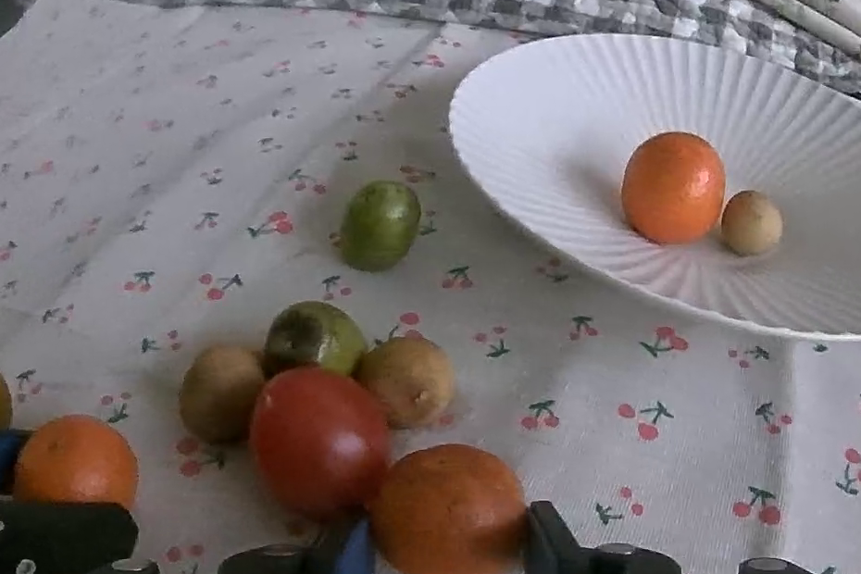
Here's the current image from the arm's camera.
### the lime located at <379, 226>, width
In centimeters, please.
2.7cm.

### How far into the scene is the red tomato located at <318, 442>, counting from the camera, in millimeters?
163mm.

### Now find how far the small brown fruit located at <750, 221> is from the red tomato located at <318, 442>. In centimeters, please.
17.9cm.

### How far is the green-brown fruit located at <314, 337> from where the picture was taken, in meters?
0.188m.

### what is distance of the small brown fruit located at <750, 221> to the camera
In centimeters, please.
24.2cm.

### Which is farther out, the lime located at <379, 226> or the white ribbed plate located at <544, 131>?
The white ribbed plate.

